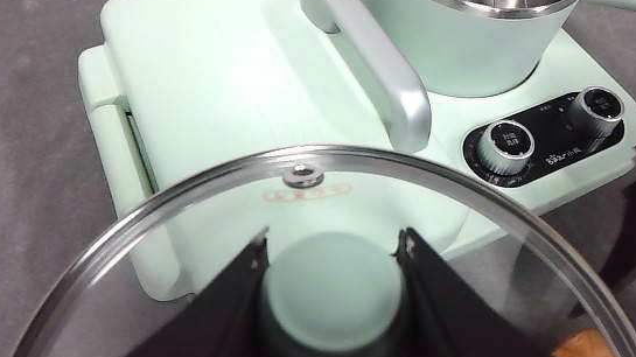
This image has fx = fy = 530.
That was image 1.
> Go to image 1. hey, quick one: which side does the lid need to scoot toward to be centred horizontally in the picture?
right
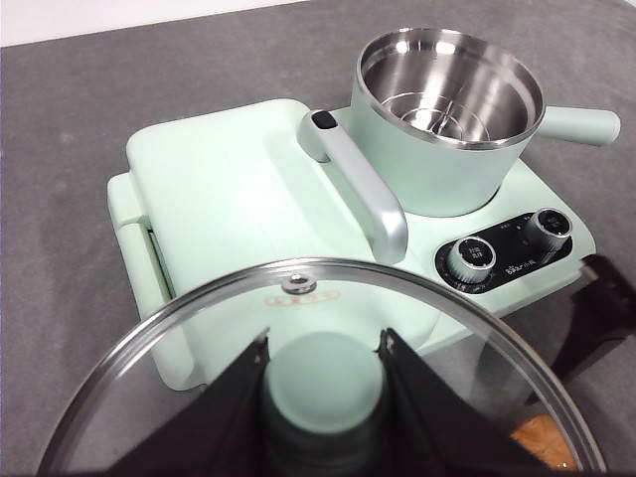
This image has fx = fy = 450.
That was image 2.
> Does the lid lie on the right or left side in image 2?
left
